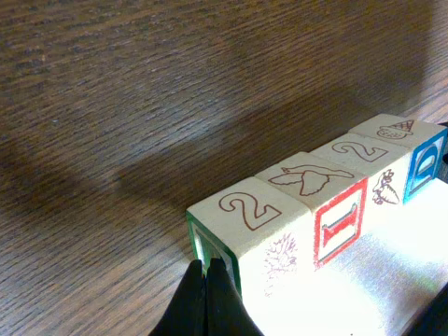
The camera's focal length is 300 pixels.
I need the offset from my fingertips to the red-bordered block along my own left/right, up/down and forward/back axes. Right: 4.7 centimetres / up: 0.6 centimetres / forward: 1.7 centimetres
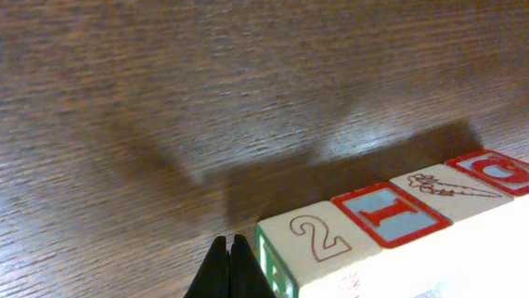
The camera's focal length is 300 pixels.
I need the offset from my fingertips to the red-bordered block at pixel (x=501, y=171) along my own left/right, up/down and forward/back axes. Right: 11.3 centimetres / up: 0.7 centimetres / forward: 3.7 centimetres
